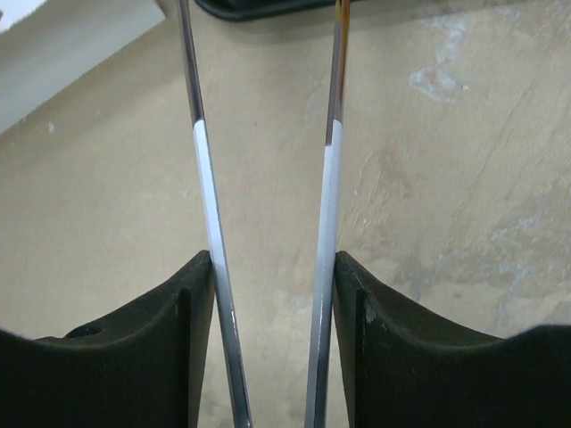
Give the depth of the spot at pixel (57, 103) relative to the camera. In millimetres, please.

275 mm.

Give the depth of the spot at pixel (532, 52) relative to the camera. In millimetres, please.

239 mm.

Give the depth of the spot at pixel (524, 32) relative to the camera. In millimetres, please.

239 mm.

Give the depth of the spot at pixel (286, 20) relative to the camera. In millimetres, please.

255 mm.

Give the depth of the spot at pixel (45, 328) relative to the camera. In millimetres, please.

285 mm.

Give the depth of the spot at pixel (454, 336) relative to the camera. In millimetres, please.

71 mm.

